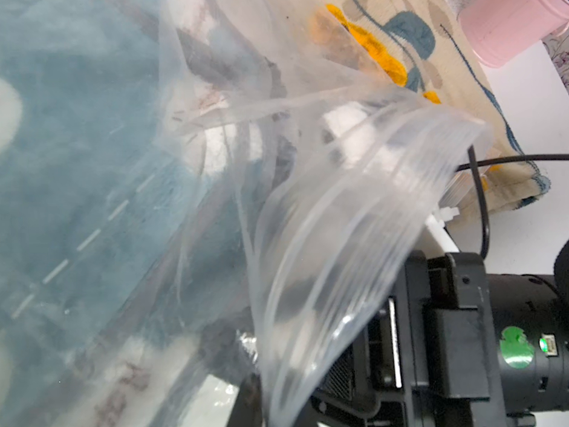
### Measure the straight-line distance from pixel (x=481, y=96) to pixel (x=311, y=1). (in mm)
roughly 229 millimeters

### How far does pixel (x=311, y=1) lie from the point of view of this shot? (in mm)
roughly 357 millimeters

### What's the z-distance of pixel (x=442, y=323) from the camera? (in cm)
roughly 16.0 centimeters

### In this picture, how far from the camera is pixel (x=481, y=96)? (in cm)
roughly 45.6 centimeters

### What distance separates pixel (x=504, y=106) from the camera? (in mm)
roughly 529 millimeters

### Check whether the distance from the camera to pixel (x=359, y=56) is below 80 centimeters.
yes

